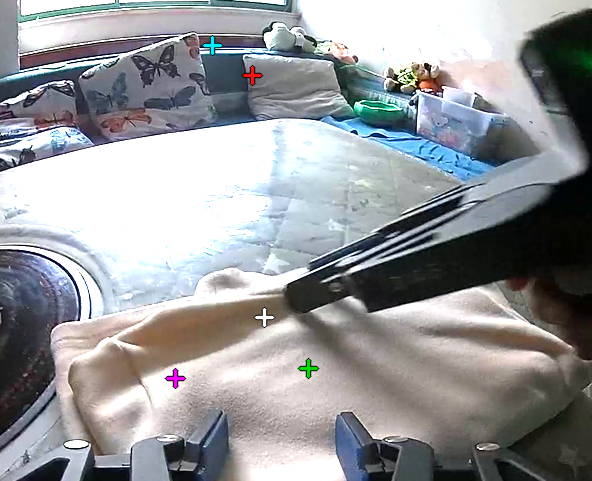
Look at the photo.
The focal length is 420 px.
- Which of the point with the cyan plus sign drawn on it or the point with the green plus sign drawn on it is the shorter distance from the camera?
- the point with the green plus sign drawn on it
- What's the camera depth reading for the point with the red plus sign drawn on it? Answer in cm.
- 219.5 cm
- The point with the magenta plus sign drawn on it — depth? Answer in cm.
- 17.4 cm
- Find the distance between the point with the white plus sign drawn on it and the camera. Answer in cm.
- 21.8 cm
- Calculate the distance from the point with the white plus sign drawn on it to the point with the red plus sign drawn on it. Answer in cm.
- 221.3 cm
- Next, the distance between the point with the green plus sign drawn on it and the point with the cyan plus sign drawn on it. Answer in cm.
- 264.9 cm
